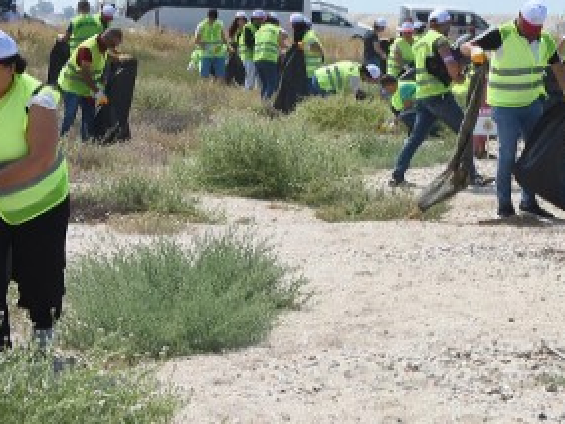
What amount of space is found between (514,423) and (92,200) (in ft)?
26.1

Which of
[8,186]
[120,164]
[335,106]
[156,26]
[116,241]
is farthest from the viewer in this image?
[156,26]

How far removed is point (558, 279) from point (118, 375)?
4760 mm

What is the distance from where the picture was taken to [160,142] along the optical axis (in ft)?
69.1

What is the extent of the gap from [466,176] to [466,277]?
3.62 metres

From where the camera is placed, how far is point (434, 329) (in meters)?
9.94

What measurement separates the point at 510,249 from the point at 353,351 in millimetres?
3748

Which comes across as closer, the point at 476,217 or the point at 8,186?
the point at 8,186

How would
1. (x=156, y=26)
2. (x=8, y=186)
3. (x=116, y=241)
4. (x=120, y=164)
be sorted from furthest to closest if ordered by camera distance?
(x=156, y=26) > (x=120, y=164) > (x=116, y=241) > (x=8, y=186)

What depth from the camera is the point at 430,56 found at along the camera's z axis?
16514 millimetres

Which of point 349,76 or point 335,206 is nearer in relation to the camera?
point 335,206

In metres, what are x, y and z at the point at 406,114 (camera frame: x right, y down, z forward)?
(1.21, -0.95, 18.93)

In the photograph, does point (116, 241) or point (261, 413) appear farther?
point (116, 241)

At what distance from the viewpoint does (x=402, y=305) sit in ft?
35.2

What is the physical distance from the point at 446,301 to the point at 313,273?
1416mm

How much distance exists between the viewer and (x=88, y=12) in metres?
22.5

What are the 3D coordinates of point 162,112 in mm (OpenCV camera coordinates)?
(-1517, -1256, 24700)

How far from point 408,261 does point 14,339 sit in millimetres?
3729

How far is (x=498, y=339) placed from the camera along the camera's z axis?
31.6 ft

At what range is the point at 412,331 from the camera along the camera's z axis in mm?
9928

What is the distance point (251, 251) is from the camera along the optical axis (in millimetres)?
11025

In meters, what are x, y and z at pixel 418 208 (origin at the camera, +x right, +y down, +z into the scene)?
(1.07, -0.03, 15.30)

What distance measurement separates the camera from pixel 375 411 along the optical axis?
806 centimetres
